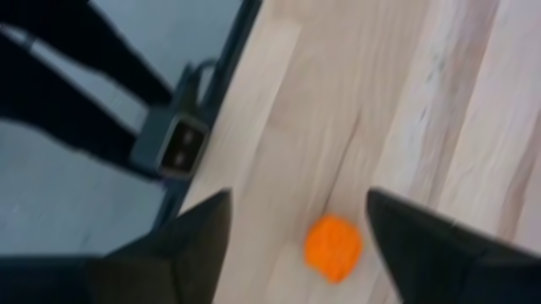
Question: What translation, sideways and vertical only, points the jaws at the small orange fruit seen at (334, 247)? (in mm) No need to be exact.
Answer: Roughly 29 mm right and 61 mm down.

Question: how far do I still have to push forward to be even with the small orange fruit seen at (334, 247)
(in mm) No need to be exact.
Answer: Roughly 44 mm.

